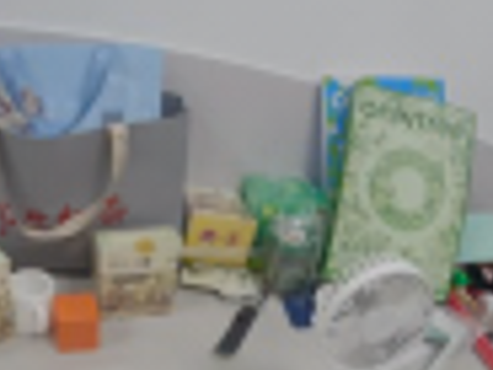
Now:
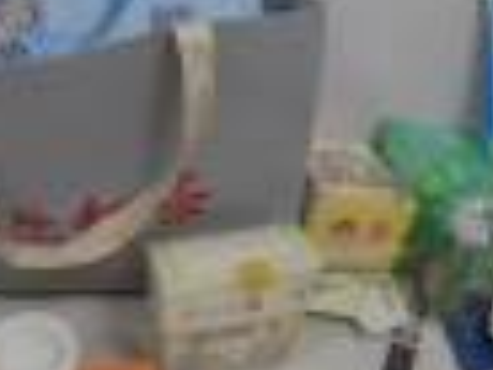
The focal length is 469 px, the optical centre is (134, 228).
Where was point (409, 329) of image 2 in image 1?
[255, 298]
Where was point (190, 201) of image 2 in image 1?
[115, 214]
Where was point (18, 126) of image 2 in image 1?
[37, 166]
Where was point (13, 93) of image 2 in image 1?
[37, 151]
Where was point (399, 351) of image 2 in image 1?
[246, 308]
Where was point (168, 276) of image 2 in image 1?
[103, 243]
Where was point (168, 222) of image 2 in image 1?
[105, 224]
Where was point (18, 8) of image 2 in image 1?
[32, 105]
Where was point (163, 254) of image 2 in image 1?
[101, 234]
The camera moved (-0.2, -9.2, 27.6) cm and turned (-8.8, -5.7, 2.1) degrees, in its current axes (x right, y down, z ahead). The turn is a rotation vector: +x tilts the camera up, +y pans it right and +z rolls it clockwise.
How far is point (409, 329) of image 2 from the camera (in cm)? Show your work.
In image 1: (255, 298)
Lens distortion: too large to triangulate
Depth: about 34.4 cm
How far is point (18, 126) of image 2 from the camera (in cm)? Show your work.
In image 1: (37, 166)
Lens distortion: small
Corrected for the turn = (37, 166) rotated by (8.8, 5.7, -2.1) degrees = (79, 95)
Shift in x = 79 - 18 = 61 px
Pixels from centre = 79 - 134 = -55 px
Depth = (focal length * move right - pixels from centre * move ahead) / shift = (469 * (-0.2) - (-55) * 27.6) / 61 = (-93.8 - (-1518)) / 61 = 1424.2 / 61 = 23.3 cm
